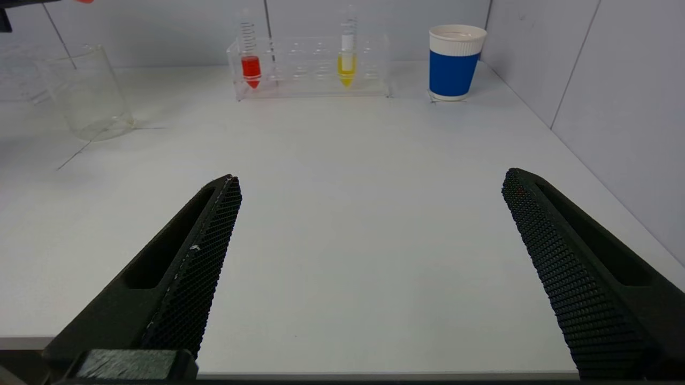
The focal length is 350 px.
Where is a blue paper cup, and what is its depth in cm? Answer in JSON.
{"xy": [457, 39], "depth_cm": 45.3}
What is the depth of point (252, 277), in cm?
27.0
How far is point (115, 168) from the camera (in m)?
0.40
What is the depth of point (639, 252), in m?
0.28
